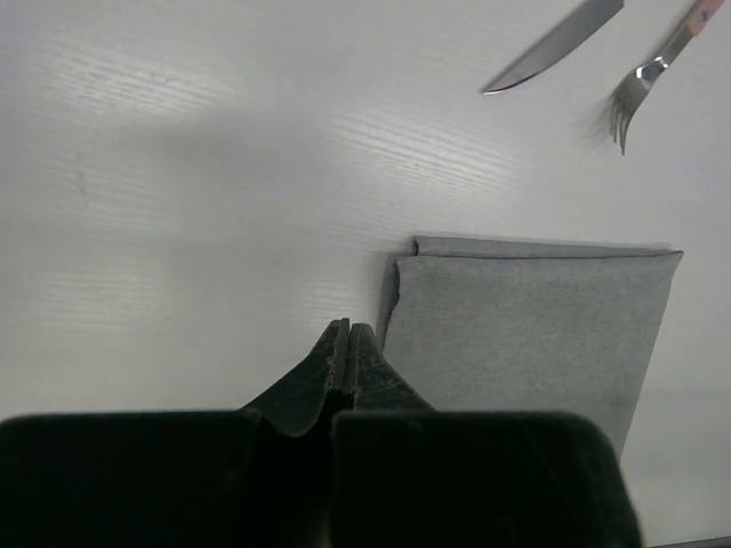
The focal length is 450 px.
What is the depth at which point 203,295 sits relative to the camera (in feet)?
0.839

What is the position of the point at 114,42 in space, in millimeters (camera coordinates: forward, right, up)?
(208, -119, 112)

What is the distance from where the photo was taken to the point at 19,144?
0.208 m

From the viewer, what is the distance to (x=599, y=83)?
29.9 cm

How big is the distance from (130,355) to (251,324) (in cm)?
6.9

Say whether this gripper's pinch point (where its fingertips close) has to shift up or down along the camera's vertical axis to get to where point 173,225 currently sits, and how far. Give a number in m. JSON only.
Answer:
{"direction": "up", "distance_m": 0.046}

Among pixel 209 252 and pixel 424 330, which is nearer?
pixel 209 252

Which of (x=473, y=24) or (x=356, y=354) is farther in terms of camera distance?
(x=473, y=24)

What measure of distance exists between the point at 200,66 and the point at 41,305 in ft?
0.486

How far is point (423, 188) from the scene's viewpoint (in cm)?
28.0

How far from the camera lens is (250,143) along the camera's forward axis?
240 millimetres

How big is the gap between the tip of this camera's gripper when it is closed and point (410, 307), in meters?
0.148

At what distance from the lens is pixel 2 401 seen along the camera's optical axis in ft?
0.780

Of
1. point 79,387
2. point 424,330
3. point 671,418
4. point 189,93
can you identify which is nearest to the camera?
point 189,93

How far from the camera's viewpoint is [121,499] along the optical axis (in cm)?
3.0

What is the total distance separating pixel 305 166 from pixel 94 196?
0.359 feet

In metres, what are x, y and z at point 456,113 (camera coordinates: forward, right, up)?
(0.273, 0.054, 0.102)

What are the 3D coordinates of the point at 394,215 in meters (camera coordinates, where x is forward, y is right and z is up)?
(0.279, 0.016, 0.041)

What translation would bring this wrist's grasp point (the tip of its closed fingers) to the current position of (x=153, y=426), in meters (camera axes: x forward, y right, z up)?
(-0.116, -0.010, 0.005)

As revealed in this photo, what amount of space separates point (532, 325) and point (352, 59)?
8.84 inches

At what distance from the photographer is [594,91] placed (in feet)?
0.984

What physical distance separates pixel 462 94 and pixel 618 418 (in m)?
0.319

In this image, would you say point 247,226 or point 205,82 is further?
point 247,226

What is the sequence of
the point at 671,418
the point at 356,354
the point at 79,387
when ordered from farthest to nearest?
the point at 671,418 → the point at 79,387 → the point at 356,354

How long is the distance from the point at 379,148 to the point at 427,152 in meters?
0.031

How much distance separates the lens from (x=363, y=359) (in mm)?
106

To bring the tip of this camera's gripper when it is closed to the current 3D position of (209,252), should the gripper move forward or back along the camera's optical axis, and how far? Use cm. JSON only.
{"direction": "forward", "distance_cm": 10.1}
